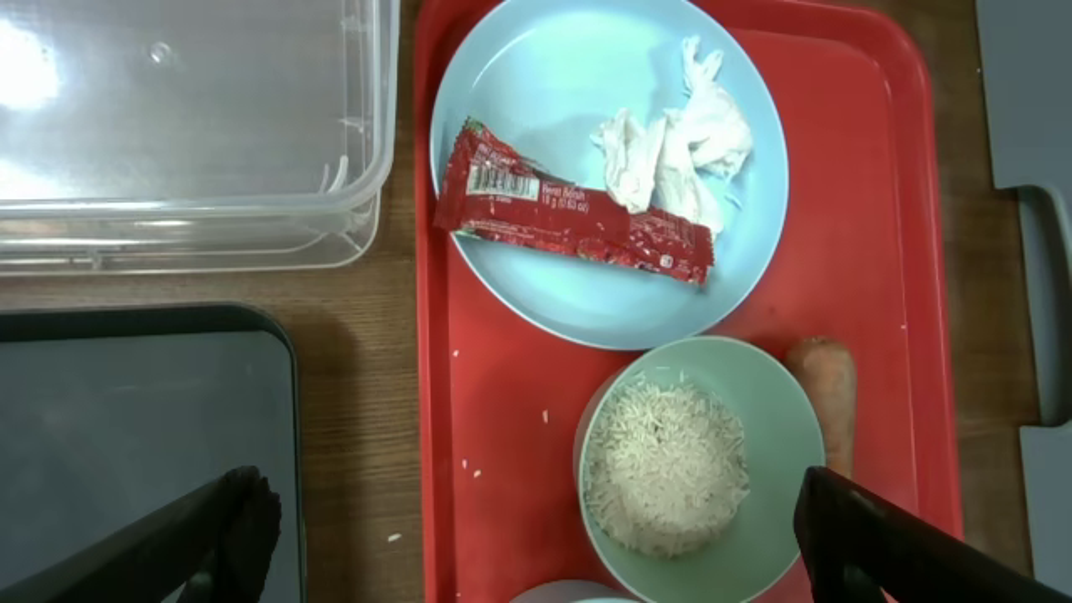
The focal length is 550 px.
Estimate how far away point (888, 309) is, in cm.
32.0
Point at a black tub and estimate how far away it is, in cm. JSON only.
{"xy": [136, 421], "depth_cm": 22.7}
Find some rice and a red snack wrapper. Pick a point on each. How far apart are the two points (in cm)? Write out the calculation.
Rice: pixel (669, 466), depth ≈ 26.2 cm
Red snack wrapper: pixel (570, 208), depth ≈ 24.6 cm
Difference across the image ≈ 13.1 cm
Depth difference = 26.2 - 24.6 = 1.6 cm
Total distance = √(difference across the image² + depth difference²) = √(13.1² + 1.6²) = 13.2 cm
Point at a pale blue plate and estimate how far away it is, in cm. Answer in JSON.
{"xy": [553, 285], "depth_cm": 26.6}
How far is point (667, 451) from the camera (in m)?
0.264
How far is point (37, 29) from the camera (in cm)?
22.8
